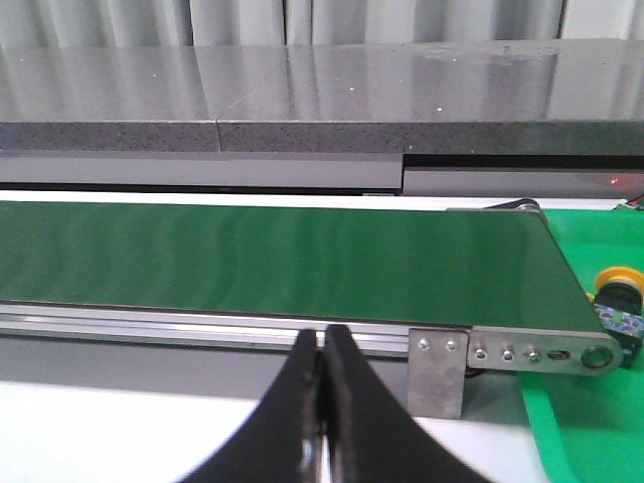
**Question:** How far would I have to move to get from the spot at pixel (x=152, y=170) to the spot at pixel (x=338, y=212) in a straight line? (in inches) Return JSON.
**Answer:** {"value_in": 12.7}

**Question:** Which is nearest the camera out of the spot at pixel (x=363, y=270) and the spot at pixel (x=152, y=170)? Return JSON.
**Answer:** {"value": "spot at pixel (x=363, y=270)"}

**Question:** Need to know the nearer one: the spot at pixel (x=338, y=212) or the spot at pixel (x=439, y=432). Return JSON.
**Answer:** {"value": "spot at pixel (x=439, y=432)"}

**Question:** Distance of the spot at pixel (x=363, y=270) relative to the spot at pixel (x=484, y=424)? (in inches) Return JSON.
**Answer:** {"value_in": 4.9}

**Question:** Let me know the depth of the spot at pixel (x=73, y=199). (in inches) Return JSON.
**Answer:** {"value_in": 24.2}

